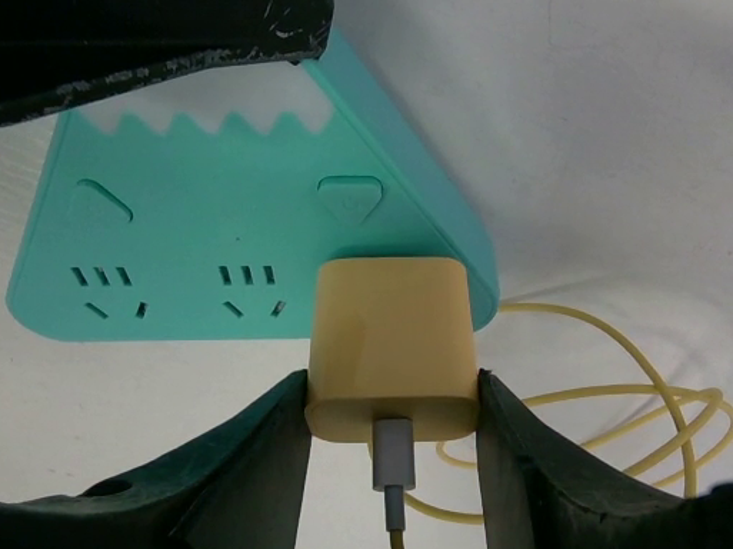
<question>Looking at the yellow plug at (390, 349), how wide is it?
A) 41 millimetres
B) 61 millimetres</question>
<answer>A</answer>
<question>Let me know the depth of the power strip at (202, 245).
A) 103 millimetres
B) 208 millimetres
C) 146 millimetres
D) 297 millimetres</question>
<answer>C</answer>
